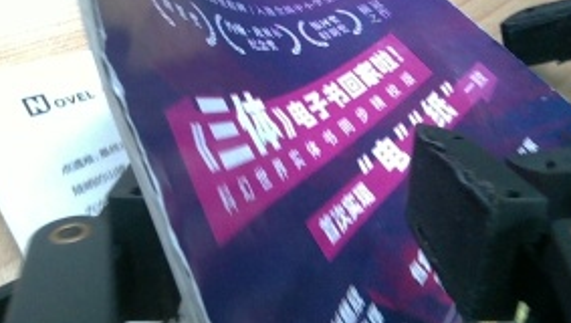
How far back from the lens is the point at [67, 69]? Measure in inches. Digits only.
5.4
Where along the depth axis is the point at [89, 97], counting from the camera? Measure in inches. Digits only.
5.3
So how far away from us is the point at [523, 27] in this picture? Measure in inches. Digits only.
6.7
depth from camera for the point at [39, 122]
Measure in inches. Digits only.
5.0
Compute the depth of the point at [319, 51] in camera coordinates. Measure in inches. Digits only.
6.0
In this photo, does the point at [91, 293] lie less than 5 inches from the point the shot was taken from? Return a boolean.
true
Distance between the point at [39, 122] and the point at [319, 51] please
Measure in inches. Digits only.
3.6
